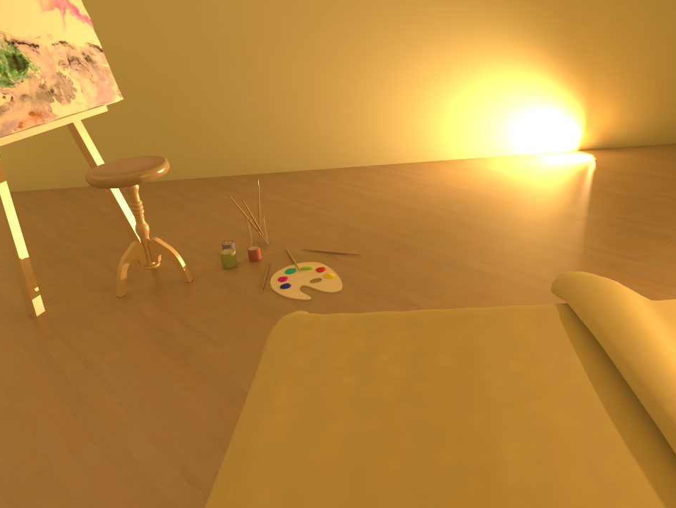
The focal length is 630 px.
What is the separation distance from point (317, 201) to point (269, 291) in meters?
1.15

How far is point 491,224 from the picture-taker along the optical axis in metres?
3.12

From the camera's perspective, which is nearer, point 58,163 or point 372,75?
point 372,75

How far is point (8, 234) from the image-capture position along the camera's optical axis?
2656 mm

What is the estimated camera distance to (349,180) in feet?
13.3

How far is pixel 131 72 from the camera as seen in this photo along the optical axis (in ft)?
13.8

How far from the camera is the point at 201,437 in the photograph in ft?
6.11

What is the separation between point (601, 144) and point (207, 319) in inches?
115

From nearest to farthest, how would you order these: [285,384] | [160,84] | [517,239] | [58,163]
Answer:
[285,384] < [517,239] < [160,84] < [58,163]

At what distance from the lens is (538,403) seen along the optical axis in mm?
1182

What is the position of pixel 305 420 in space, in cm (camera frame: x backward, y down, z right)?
(-121, 32, -6)

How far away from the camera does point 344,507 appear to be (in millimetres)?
1003

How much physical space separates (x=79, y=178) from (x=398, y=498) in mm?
4180

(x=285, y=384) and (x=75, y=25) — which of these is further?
(x=75, y=25)

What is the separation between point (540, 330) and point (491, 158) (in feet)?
9.59

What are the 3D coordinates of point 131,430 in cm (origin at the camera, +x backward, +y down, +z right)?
(-193, 54, -63)

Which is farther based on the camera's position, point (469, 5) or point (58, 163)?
point (58, 163)

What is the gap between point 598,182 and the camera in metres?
3.53

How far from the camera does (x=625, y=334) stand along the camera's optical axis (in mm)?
1245

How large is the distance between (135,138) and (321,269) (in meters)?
2.26

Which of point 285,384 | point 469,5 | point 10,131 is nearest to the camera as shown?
point 285,384

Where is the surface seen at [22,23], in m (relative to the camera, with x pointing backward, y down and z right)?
(-2.77, -1.01, -1.39)

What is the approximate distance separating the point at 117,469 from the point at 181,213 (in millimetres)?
2218
